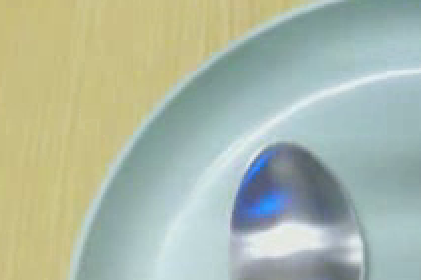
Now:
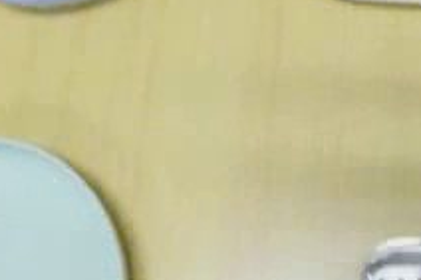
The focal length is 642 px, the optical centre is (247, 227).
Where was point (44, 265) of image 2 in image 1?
out of view
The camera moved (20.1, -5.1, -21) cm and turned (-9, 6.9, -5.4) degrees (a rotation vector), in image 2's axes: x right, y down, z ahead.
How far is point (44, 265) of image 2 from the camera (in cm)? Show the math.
Same point in image 1: out of view, so can't triangulate
Depth: about 37.9 cm
